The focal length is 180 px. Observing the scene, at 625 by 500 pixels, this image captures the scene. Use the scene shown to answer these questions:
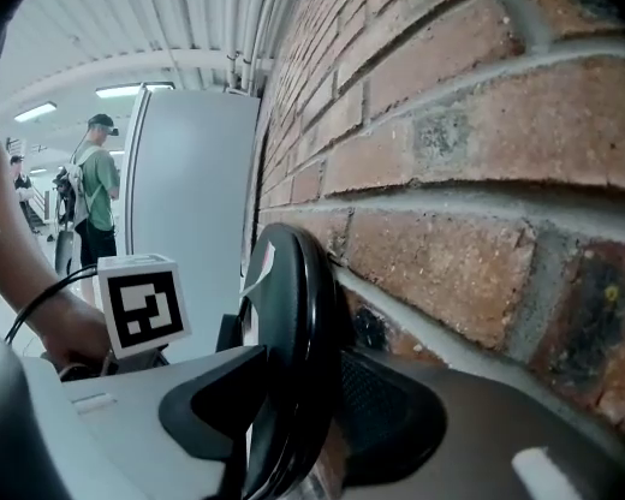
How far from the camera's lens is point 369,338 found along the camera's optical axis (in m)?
0.103

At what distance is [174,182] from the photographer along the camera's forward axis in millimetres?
582

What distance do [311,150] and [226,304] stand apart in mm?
762

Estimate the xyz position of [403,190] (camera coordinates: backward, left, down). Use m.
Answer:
(-0.089, -0.048, -0.031)

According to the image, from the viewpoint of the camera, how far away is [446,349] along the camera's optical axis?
0.059 metres

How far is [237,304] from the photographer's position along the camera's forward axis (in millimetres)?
774

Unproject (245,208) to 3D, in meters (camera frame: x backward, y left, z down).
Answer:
(-0.724, 0.278, -0.176)

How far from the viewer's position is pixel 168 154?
550mm

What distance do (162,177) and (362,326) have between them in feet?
2.732

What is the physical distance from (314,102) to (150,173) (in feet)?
2.356

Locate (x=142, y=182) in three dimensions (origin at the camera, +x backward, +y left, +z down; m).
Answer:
(-0.526, 0.665, -0.278)

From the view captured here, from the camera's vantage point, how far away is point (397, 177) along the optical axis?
9.2 centimetres

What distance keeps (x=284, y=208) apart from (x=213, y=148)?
0.560 meters

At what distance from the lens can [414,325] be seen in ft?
0.248

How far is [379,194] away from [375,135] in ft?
0.139

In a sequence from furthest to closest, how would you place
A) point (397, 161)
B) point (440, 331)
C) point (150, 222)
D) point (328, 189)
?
point (150, 222), point (328, 189), point (397, 161), point (440, 331)

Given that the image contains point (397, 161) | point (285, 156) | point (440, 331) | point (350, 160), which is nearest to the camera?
point (440, 331)

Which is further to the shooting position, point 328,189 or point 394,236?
point 328,189

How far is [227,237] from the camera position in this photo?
2.328ft

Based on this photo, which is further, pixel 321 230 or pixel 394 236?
pixel 321 230

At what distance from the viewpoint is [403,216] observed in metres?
0.088

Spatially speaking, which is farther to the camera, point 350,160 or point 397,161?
point 350,160

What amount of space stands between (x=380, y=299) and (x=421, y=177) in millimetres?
67
